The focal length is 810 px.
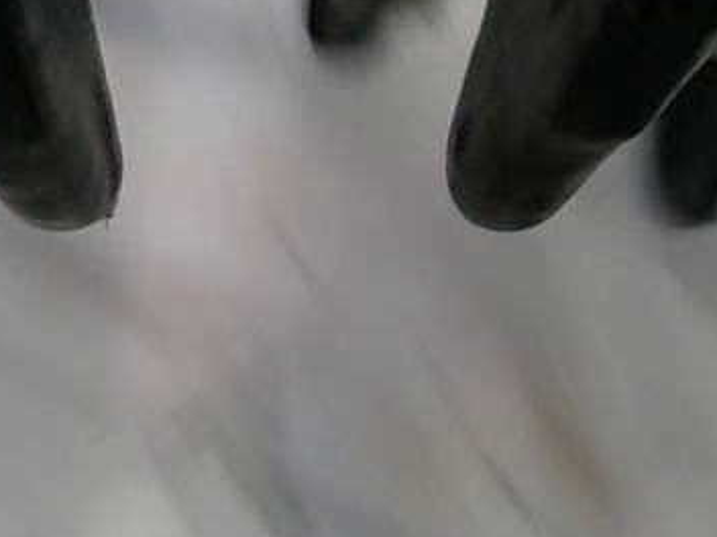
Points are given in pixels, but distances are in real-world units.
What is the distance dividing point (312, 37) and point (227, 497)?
0.354m

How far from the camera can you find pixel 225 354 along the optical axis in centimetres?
61.6

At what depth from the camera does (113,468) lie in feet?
1.995

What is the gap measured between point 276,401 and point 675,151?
34.2 cm

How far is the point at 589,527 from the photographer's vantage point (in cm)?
63.6

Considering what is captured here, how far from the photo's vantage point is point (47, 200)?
89 millimetres

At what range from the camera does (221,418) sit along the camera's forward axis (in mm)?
616

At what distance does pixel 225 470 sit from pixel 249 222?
0.190 meters

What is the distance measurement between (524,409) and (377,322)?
0.423 ft

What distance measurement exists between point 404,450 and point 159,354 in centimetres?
20.0

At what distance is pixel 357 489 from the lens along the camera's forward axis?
62.2 cm

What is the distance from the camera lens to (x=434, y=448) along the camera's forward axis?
62.9cm

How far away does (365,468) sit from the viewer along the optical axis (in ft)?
2.046

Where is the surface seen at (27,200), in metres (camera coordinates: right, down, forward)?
(-0.038, -0.008, 0.089)

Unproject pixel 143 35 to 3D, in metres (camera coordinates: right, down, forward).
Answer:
(-0.163, -0.177, 0.602)

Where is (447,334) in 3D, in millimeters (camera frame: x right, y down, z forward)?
(65, 50, 629)

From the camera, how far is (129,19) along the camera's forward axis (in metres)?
0.601

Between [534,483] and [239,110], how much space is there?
359mm
